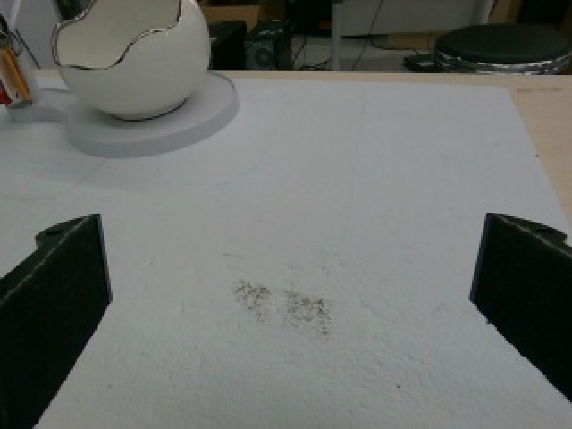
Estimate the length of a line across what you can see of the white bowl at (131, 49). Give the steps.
True size ~ 12.8 cm
Edge pixels: (56, 59), (208, 59)
Apparent size = 208 - 56 = 152 px
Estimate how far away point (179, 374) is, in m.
0.171
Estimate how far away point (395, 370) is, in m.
0.163
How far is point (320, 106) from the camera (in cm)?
36.6
